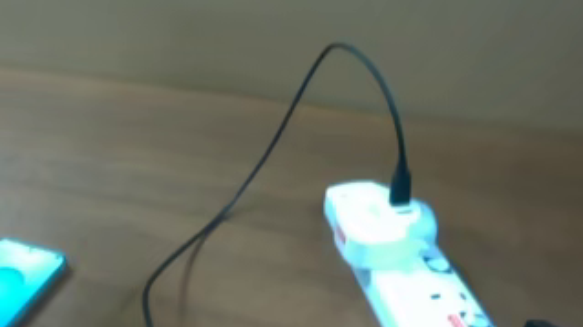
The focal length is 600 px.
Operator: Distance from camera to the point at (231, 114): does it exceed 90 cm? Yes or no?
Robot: no
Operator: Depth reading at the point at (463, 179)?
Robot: about 58.6 cm
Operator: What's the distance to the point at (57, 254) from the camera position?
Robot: about 45.3 cm
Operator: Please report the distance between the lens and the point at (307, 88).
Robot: about 70.1 cm
